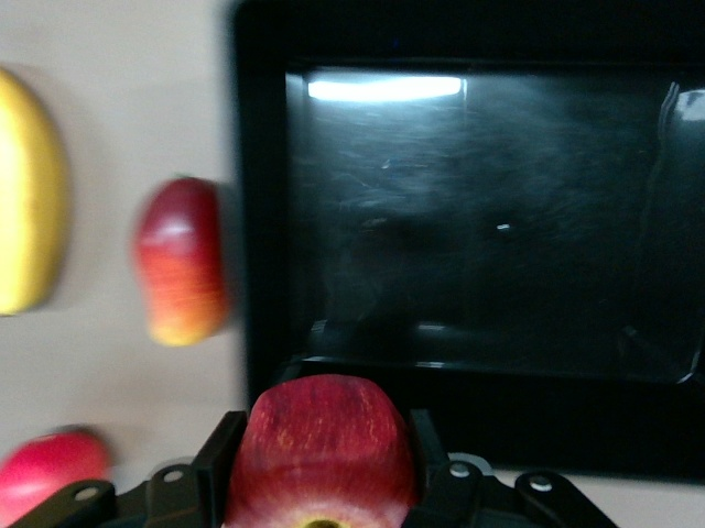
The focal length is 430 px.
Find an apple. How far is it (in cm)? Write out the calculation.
Position in the image: (320, 451)
Opposite edges: (237, 451), (413, 451)
Span in pixels = 413 - 237 = 176 px
Physical span: about 5.4 cm
Depth = focal length * physical span / span in pixels = 430 * 5.4 / 176 = 13.2 cm
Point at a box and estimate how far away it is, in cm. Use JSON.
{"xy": [260, 220], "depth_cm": 24.6}
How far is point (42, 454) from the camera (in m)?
0.334
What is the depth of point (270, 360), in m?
0.280
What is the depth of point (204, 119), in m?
0.297
